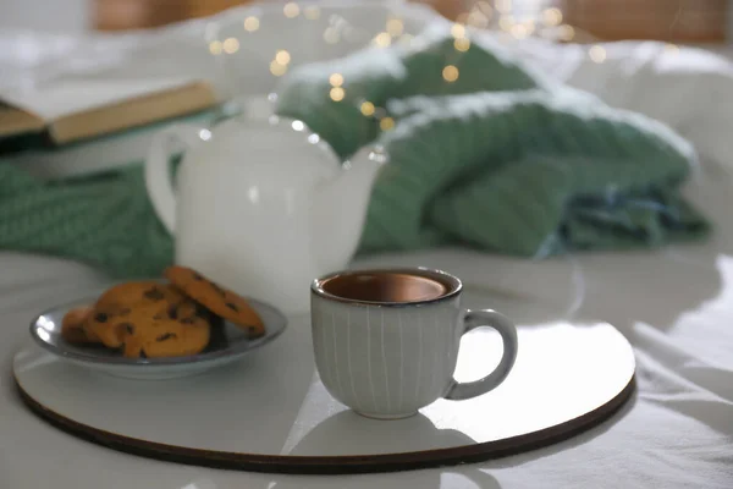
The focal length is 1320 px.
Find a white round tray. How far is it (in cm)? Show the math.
Location: (317, 424)
Edges: (33, 410), (629, 395)
Apparent size = √((629 − 33)² + (410 − 395)²) = 596 px
Real size ≈ 36.1 cm
Depth = focal length × real size / apparent size = 1320 × 36.1 / 596 = 80.0 cm
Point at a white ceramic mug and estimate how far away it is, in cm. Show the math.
Location: (398, 339)
Edges: (313, 329), (516, 356)
Apparent size = √((516 − 313)² + (356 − 329)²) = 205 px
Real size ≈ 12.0 cm
Depth = focal length × real size / apparent size = 1320 × 12.0 / 205 = 77.3 cm
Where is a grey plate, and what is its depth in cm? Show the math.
Location: (153, 367)
Edges: (40, 345), (282, 330)
Apparent size = √((282 − 40)² + (345 − 330)²) = 242 px
Real size ≈ 15.3 cm
Depth = focal length × real size / apparent size = 1320 × 15.3 / 242 = 83.5 cm
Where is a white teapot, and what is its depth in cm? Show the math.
Location: (260, 204)
Edges: (145, 175), (361, 229)
Apparent size = √((361 − 145)² + (229 − 175)²) = 223 px
Real size ≈ 16.9 cm
Depth = focal length × real size / apparent size = 1320 × 16.9 / 223 = 100.0 cm
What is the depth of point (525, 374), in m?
0.852
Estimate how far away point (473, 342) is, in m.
0.903
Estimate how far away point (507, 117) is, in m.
1.311
